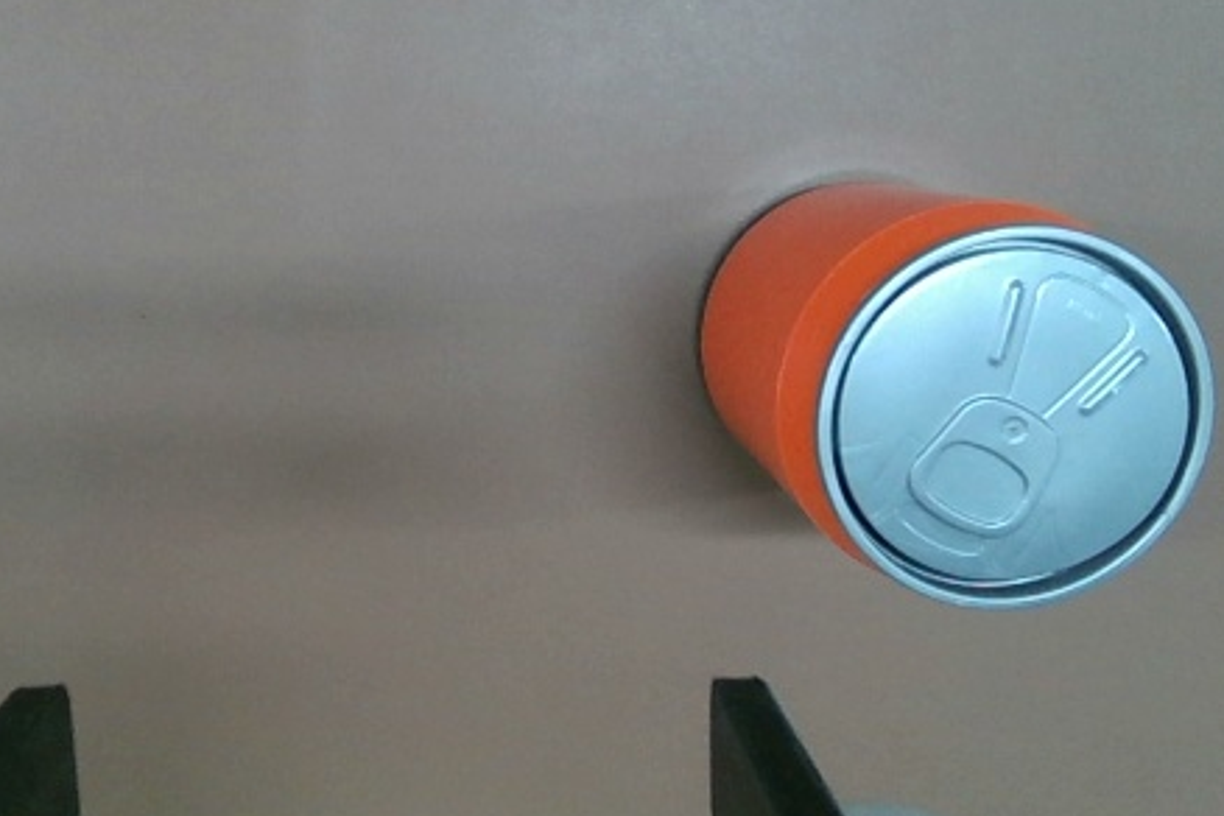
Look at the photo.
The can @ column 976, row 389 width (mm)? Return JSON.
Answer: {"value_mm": 162}
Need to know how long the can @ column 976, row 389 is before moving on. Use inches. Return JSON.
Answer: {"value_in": 9.7}
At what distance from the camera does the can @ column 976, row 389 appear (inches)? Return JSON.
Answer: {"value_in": 17.3}
